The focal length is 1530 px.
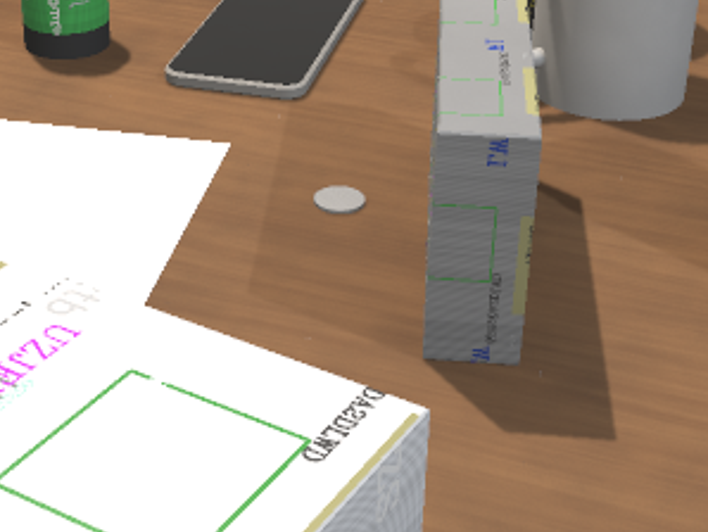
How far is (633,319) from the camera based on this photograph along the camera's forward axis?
618 mm

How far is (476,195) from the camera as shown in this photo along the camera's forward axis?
1.804 feet

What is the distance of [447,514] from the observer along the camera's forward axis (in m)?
0.51

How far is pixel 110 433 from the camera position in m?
0.45

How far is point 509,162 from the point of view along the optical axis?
21.35 inches

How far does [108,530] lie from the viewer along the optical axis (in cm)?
41.5
